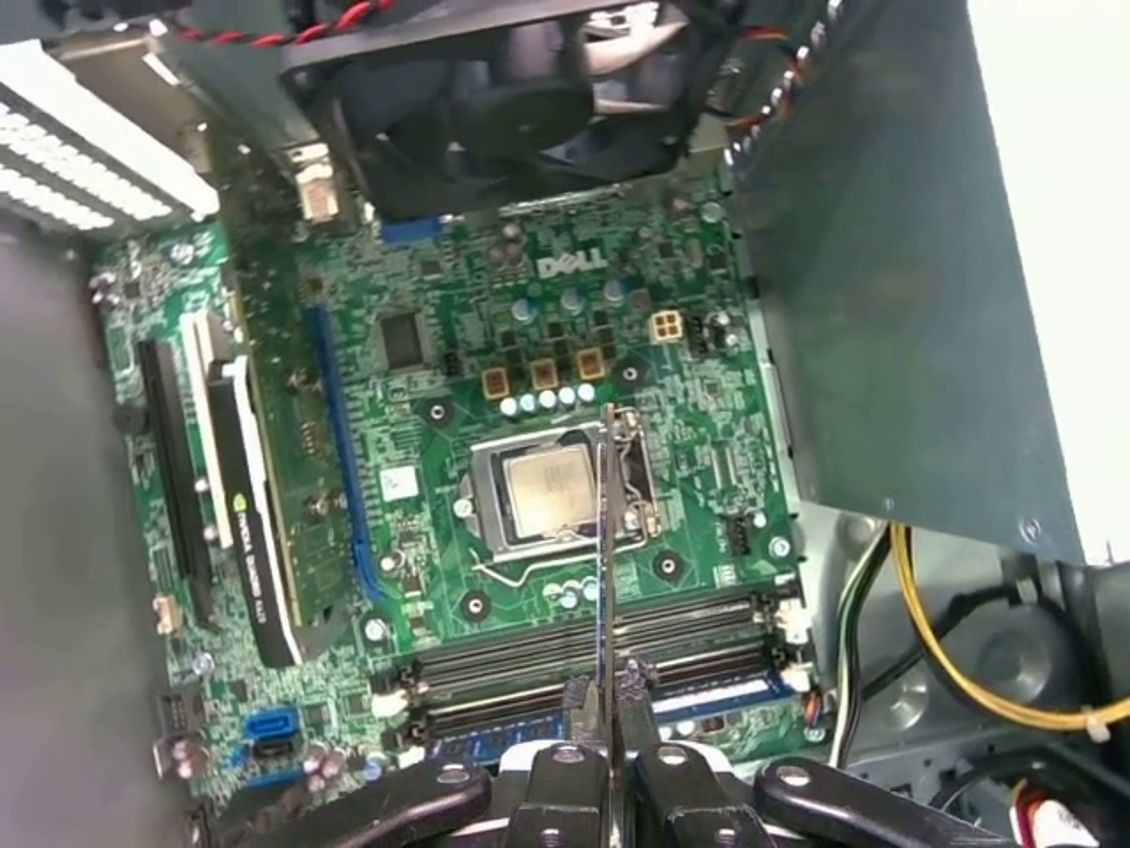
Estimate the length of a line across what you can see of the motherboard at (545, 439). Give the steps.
Actual size: about 24.5 cm
Opposite edges: (136, 494), (768, 410)
Size in pixels = sqrt((768 - 136)^2 + (494 - 410)^2) = 638 px
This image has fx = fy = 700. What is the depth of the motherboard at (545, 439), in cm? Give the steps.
Distance from the camera = focal length * actual size / size in pixels = 700 * 24.5 / 638 = 26.9 cm
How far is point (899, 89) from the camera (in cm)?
15.8
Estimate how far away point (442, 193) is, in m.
0.210
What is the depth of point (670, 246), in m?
0.272
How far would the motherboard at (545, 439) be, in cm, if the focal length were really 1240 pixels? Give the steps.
Distance from the camera = focal length * actual size / size in pixels = 1240 * 24.5 / 638 = 47.6 cm
